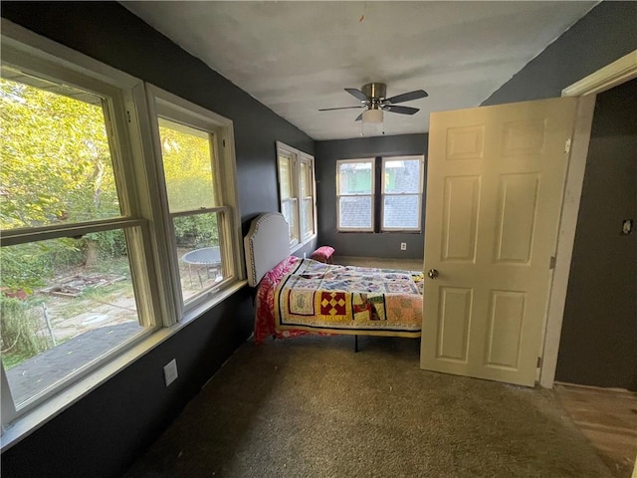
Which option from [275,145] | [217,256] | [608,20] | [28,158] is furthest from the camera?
[275,145]

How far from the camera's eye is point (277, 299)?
2.35 meters

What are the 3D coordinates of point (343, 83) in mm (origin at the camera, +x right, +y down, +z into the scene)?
(226, -1384, 2254)

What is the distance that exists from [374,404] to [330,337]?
910mm

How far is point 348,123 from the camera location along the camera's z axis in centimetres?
371

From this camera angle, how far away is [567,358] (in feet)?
5.81

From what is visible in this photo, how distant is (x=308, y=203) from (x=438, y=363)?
11.1 ft

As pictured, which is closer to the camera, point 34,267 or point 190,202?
point 34,267

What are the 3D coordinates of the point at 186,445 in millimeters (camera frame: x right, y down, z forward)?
(-768, 1202, 1477)

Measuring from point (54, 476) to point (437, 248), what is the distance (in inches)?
90.2

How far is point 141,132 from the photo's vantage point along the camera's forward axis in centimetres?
140

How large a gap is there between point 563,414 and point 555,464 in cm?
42

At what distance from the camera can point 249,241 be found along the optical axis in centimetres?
237

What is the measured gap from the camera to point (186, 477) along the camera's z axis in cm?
131

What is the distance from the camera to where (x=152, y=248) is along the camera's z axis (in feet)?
5.02

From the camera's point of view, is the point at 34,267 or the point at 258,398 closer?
the point at 34,267

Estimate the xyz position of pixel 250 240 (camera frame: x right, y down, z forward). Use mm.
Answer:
(-638, 14, 2373)

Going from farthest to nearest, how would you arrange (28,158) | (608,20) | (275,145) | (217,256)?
(275,145)
(217,256)
(608,20)
(28,158)

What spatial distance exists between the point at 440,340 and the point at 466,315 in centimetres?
28

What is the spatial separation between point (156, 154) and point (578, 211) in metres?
2.59

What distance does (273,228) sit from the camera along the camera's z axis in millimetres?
2807

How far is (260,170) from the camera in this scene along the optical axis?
277cm
